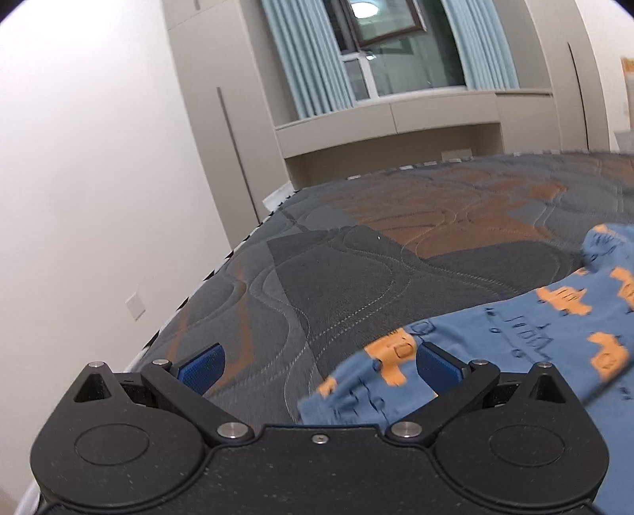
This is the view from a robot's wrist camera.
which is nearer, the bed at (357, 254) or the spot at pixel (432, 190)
the bed at (357, 254)
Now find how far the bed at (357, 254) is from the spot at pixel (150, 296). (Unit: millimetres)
1139 mm
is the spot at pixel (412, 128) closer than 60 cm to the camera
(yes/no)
no
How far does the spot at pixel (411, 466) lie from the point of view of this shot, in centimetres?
4.9 cm
